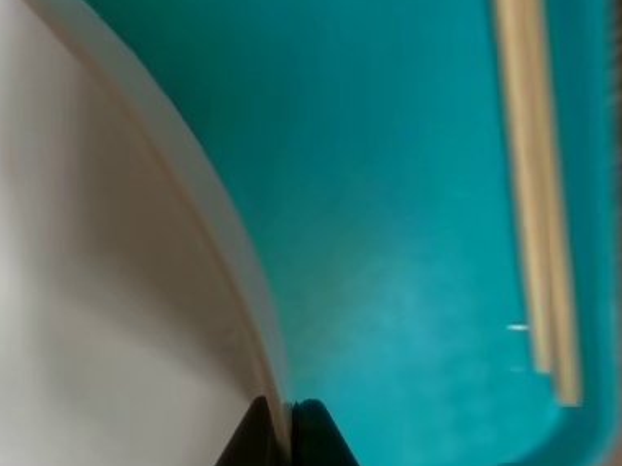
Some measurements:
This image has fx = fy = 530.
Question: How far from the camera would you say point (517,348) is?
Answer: 8.9 inches

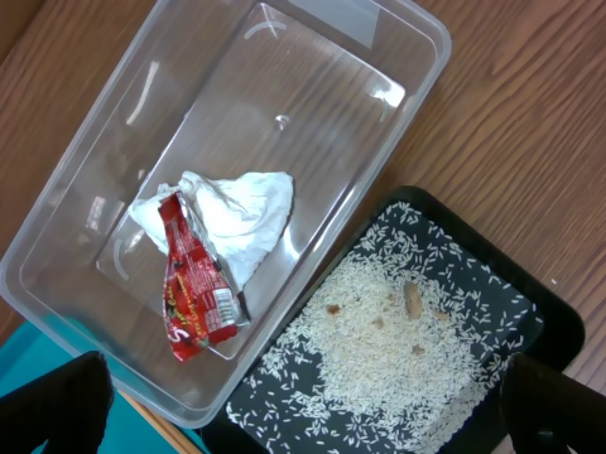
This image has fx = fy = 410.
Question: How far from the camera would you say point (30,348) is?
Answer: 15.2 inches

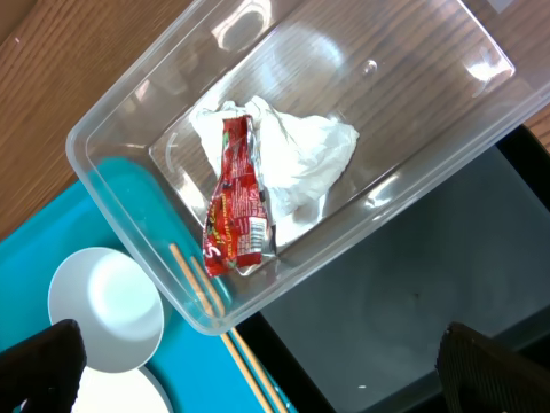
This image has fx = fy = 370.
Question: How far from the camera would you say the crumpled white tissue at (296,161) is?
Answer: 12.3 inches

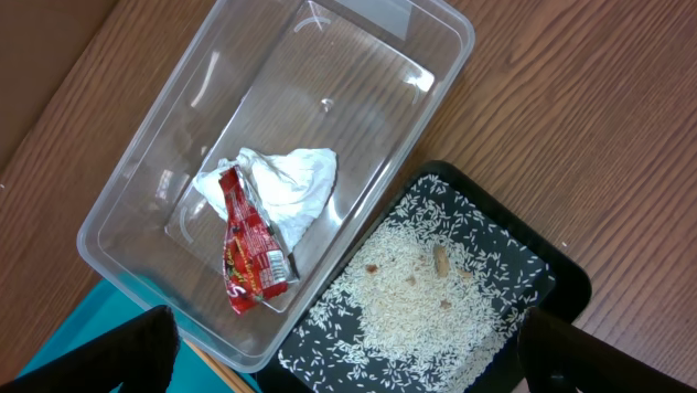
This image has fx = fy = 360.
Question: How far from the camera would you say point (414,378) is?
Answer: 14.0 inches

